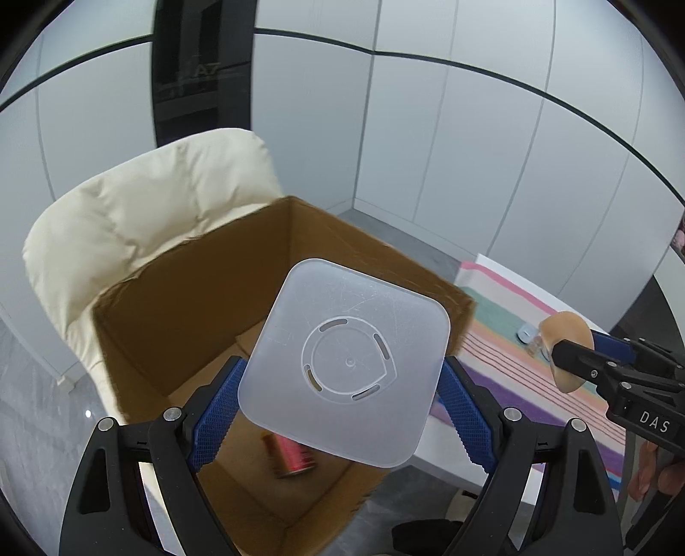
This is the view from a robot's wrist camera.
spatial distance the frosted square plastic lid at (347, 364) to the red can at (291, 456) (centimetres) = 22.6
depth to the frosted square plastic lid at (347, 364) (centimetres) = 10.6
the red can at (291, 456) depth (centimetres) = 25.4
est. distance the spot at pixel (201, 370) to the spot at pixel (501, 391) (centimetres) = 48.1
closest to lens, the spot at pixel (501, 391) or the spot at pixel (247, 382) = spot at pixel (247, 382)
depth of the spot at pixel (527, 180) (centimetres) = 89.4
the spot at pixel (318, 182) depth from viewpoint (centimetres) = 128.7
true distance the spot at pixel (527, 180) to the spot at pixel (168, 158) (centimetres) = 130.1
